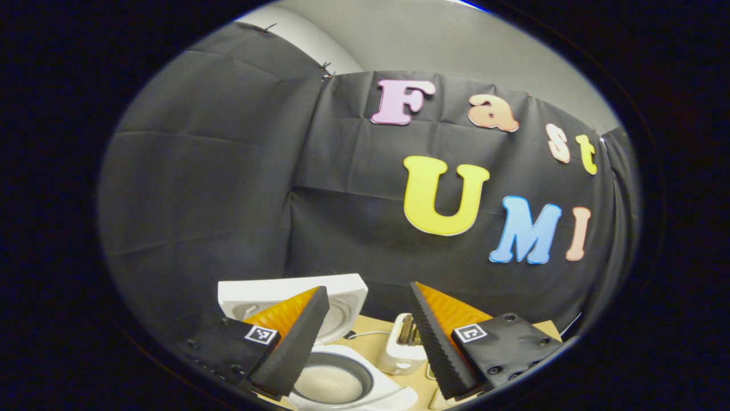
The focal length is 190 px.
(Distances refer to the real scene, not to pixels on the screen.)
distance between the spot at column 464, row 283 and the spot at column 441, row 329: 75.7 centimetres
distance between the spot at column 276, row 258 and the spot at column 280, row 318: 83.1 centimetres
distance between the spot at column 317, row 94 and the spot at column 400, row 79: 46.6 centimetres
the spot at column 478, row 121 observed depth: 63.1 centimetres
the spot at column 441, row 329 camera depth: 7.1 centimetres
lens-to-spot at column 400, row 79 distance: 73.2 centimetres
